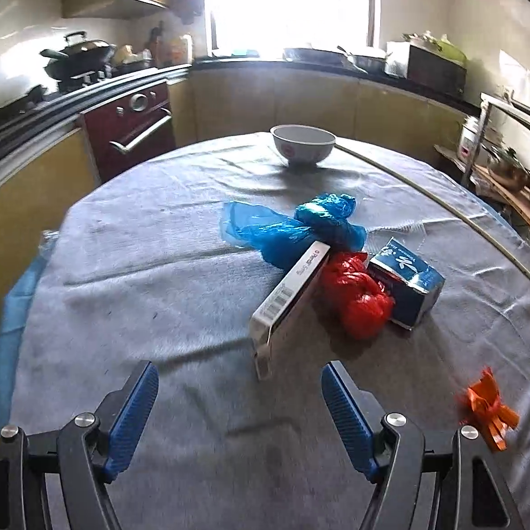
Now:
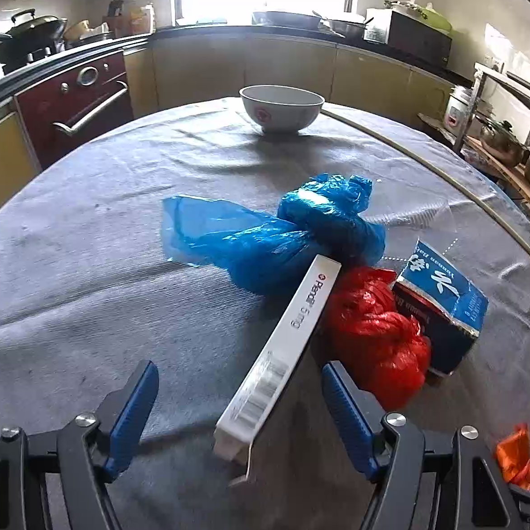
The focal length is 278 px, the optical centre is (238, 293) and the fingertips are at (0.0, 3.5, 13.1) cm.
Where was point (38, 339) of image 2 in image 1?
[118, 292]
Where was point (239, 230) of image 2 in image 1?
[268, 224]
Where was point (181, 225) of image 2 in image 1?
[234, 218]
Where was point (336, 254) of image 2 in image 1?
[329, 242]
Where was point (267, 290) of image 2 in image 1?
[283, 262]
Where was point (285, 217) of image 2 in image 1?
[297, 219]
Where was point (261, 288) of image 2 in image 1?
[279, 260]
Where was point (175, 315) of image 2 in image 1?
[223, 279]
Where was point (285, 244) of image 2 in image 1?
[296, 233]
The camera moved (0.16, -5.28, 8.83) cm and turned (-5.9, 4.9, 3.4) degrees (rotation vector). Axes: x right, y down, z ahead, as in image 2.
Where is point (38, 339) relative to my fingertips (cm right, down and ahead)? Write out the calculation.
In image 1: (118, 292)
Lens distortion: too large to triangulate
Depth by eye ≈ 15.9 cm
Right of the camera ≈ -14.3 cm
Down from the camera ≈ 3.3 cm
Offset = (right, down, depth) - fingertips = (-14.3, 3.3, 15.9) - (0.0, 3.5, 13.1) = (-14.3, -0.2, 2.8) cm
If I closed now, would that point be between the fingertips? no
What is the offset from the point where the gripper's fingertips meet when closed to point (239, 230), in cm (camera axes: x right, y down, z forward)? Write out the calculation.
In image 1: (268, 224)
Lens distortion: small
Corrected for the turn = (268, 224) rotated by (5.9, -4.9, -3.4) degrees = (240, 192)
Shift in y = 192 - 230 = -38 px
Pixels from centre = 192 - 293 = -101 px
Depth = (focal length * move down - pixels from centre * move ahead) / shift = (278 * (-5.28) - (-101) * 8.83) / (-38) = (-1467.84 - (-891.83)) / (-38) = -576.01 / (-38) = 15.2 cm
Right of the camera = (x - centre x) * depth / focal length = (239 - 238) * 15.2 / 278 = 0.1 cm
Down from the camera = (y - centre y) * depth / focal length = (230 - 293) * 15.2 / 278 = -3.4 cm
Offset = (right, down, depth) - fingertips = (0.1, -3.4, 15.2) - (0.0, 3.5, 13.1) = (0.1, -6.9, 2.1) cm
If I closed now, would that point be between the fingertips? no
